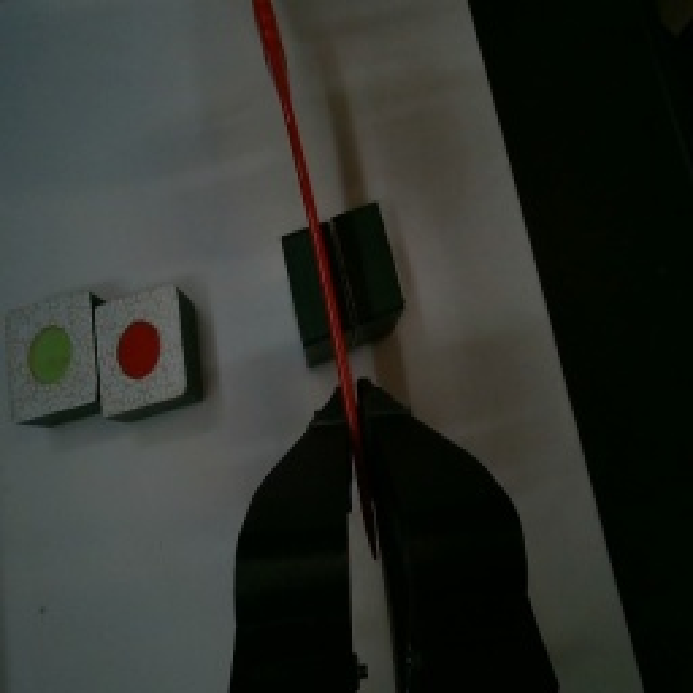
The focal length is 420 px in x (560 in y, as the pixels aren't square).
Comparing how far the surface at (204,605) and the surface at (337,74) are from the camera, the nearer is the surface at (204,605).
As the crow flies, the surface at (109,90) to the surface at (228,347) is 4.7 inches.
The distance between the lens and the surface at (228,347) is 7.7 inches.
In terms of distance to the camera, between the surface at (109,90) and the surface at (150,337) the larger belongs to the surface at (109,90).
